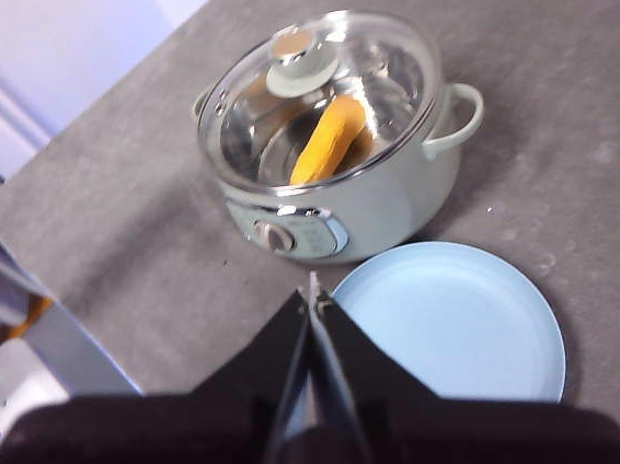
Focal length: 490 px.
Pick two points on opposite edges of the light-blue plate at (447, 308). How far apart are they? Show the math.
Real span: about 18.2 cm
Edges: (379, 255), (560, 397)
Apparent span = sqrt((560 - 379)^2 + (397 - 255)^2) = 230 px
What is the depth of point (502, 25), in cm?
63.4
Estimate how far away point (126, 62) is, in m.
1.55
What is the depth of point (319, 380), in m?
0.10
